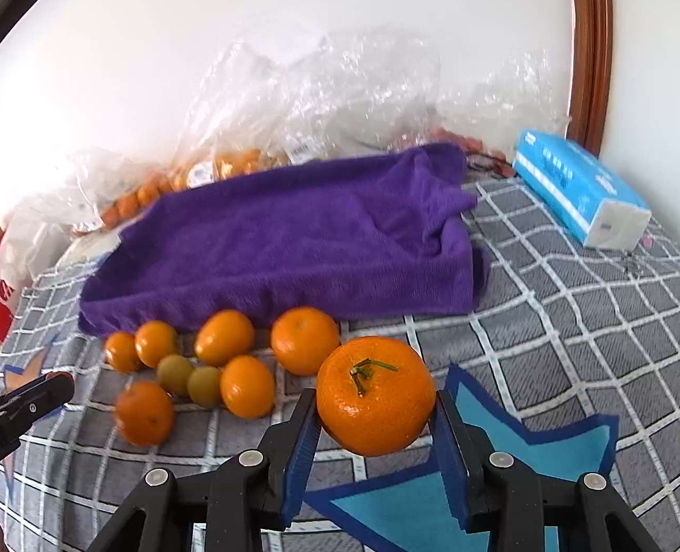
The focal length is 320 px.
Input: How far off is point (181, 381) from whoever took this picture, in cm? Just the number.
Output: 17.5
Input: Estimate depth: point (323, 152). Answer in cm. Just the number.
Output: 39.9
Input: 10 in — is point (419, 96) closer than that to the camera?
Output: no
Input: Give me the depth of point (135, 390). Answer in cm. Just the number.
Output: 15.6
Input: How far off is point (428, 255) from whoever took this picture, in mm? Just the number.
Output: 240
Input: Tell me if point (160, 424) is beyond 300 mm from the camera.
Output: no
